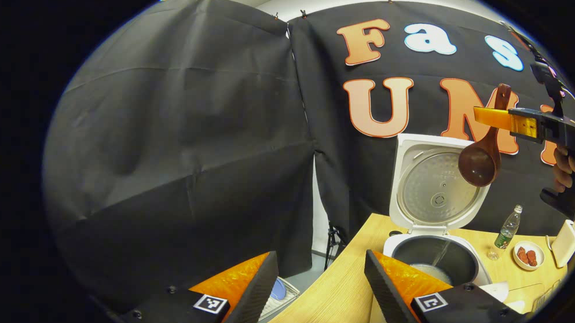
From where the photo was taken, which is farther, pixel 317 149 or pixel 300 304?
pixel 317 149

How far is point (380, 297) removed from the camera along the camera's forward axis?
76mm

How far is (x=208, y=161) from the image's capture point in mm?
542

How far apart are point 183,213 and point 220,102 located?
412 mm

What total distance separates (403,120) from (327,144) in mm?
435

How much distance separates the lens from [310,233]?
1.10 meters

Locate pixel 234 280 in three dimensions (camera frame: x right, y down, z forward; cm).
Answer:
(-3.7, 8.2, 9.1)

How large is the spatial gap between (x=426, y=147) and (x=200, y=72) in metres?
0.67

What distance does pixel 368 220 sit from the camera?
27.84 inches

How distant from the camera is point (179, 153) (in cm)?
46.9

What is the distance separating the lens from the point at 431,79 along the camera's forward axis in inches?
19.50

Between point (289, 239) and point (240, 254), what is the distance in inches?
14.71

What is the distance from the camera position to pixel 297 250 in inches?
40.46

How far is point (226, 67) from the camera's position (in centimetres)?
58.2

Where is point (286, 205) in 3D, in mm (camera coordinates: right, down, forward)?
(-9, 242, 874)

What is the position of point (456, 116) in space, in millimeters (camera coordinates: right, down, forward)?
(606, -219, 453)

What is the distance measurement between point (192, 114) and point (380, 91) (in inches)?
28.97

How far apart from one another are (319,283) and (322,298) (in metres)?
0.06

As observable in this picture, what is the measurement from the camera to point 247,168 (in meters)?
0.67

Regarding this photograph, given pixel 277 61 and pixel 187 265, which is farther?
pixel 277 61

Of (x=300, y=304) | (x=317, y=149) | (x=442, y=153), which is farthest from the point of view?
(x=317, y=149)

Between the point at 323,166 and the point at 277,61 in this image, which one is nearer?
the point at 277,61

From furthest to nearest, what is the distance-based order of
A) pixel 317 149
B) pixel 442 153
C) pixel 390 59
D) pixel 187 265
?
pixel 317 149 → pixel 390 59 → pixel 187 265 → pixel 442 153
